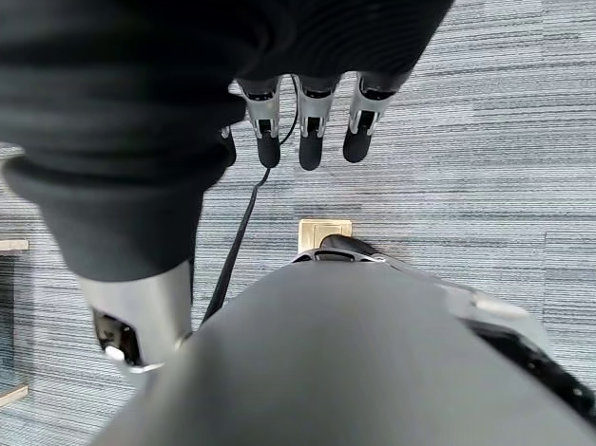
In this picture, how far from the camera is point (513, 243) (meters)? about 0.561 meters
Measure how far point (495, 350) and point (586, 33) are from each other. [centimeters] about 71.8 centimeters
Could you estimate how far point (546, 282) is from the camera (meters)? about 0.553 meters
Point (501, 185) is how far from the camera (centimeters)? about 56.5 centimeters
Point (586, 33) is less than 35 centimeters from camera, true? no
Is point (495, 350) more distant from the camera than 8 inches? no
